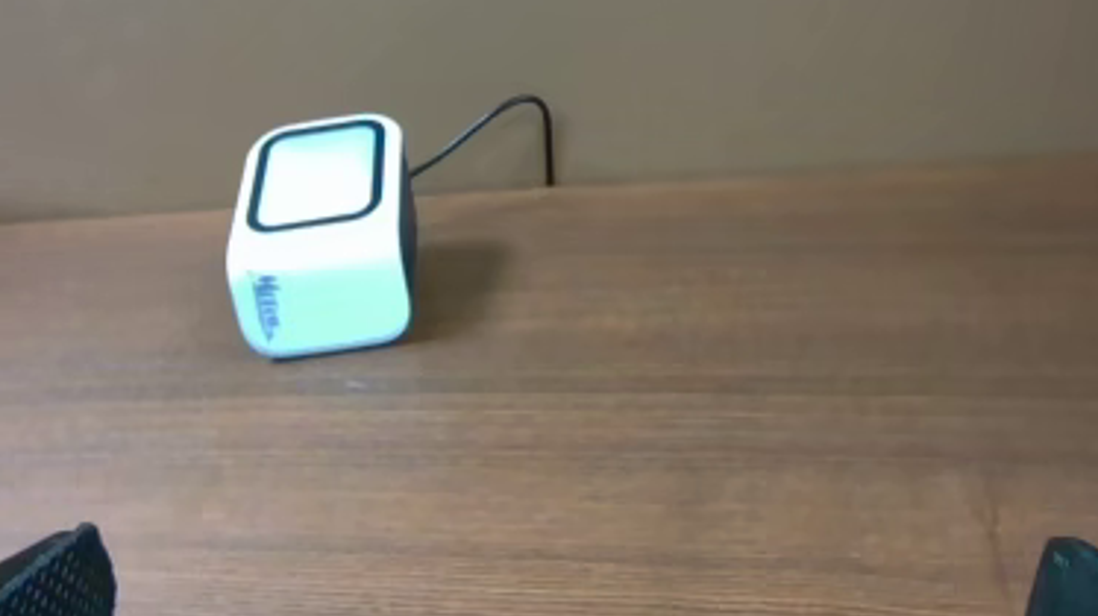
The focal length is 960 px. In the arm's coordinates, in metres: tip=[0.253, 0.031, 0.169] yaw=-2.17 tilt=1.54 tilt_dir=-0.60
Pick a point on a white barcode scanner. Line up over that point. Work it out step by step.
White barcode scanner: at (324, 236)
Where the gripper would land: below the image
Offset right in the image ~ -0.141 m
Offset up in the image ~ 0.358 m
Image right, in the arm's axes = (cos(yaw), sin(yaw)) = (cos(-2.17), sin(-2.17)) = (-0.564, -0.826)
Image up, in the arm's axes = (-sin(yaw), cos(yaw)) = (0.826, -0.564)
Move = offset right * image right + offset up * image up = -0.141 * (-0.564, -0.826) + 0.358 * (0.826, -0.564) = (0.375, -0.085) m
Target = tip + move = (0.253, 0.031) + (0.375, -0.085) = (0.628, -0.054) m
Distance to move = sqrt(0.375**2 + (-0.085)**2) = 0.385 m
Lined up before the move (within 0.02 m)? 0.385 >= 0.02, so no
